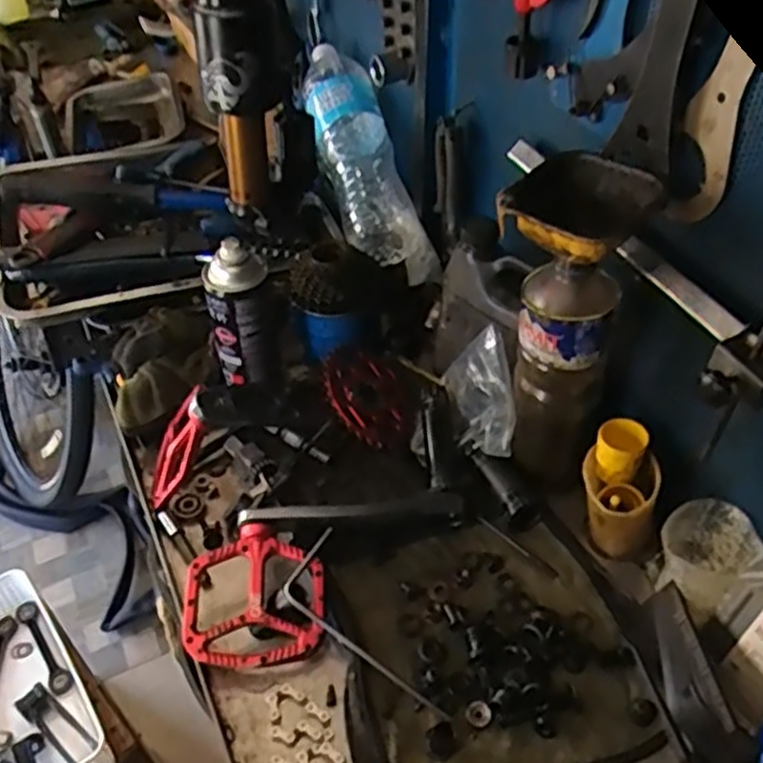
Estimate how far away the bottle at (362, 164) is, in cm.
91.4
